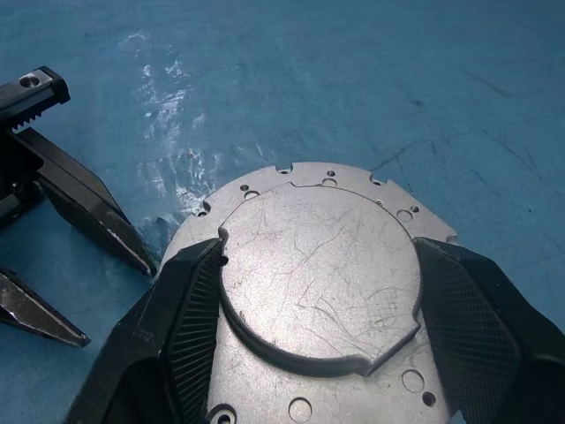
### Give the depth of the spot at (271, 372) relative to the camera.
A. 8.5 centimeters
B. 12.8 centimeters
A

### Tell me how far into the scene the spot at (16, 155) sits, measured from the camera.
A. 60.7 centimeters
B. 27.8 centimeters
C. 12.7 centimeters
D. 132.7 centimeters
C

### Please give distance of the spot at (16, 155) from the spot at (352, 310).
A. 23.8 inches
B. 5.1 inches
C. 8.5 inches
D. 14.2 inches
B

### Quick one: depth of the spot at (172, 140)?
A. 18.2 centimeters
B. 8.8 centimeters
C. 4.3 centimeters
A

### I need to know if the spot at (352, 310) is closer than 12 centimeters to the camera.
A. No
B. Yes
B

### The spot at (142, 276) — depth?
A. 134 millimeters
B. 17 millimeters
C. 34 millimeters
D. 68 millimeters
A

